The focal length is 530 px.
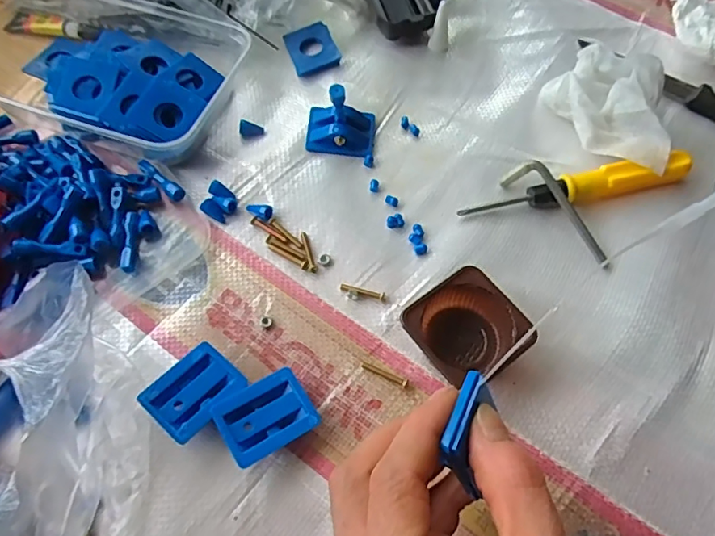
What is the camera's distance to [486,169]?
34.5cm

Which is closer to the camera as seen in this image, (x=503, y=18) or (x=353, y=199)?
(x=353, y=199)

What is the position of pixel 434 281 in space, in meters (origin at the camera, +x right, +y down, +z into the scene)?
(0.045, 0.008, 0.310)

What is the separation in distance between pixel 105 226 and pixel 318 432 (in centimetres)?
17.5

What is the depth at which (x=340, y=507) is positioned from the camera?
193mm

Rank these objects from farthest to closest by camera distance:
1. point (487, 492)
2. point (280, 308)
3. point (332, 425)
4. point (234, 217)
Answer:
point (234, 217) > point (280, 308) > point (332, 425) > point (487, 492)

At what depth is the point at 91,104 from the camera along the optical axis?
0.331 metres

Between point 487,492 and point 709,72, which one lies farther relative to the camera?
point 709,72

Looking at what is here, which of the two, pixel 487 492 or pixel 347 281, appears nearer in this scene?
pixel 487 492

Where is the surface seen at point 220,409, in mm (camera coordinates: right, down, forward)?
(-67, 70, 261)

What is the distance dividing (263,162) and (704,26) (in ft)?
1.072

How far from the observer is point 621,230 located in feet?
1.076

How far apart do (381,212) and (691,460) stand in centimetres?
21.1

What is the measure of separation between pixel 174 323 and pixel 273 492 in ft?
0.353

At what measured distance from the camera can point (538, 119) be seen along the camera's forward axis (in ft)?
1.198

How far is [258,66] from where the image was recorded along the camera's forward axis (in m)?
0.393

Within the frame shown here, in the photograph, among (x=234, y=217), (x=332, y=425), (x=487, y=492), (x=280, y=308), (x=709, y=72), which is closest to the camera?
(x=487, y=492)

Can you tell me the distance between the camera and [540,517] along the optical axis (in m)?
0.171

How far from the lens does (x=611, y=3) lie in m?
0.419

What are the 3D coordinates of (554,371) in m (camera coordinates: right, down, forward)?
(0.106, 0.056, 0.286)

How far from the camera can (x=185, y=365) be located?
27.5 cm

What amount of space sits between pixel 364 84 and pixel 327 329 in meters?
0.188
